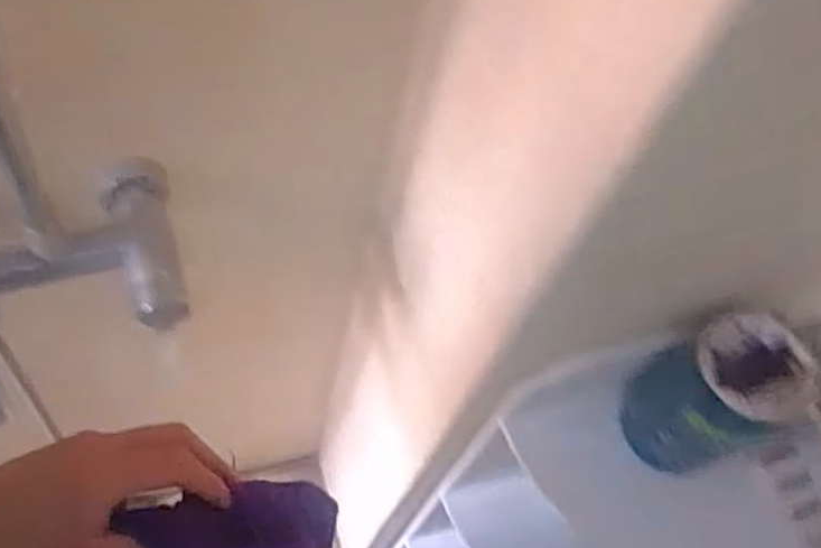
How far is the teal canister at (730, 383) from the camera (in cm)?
63.1
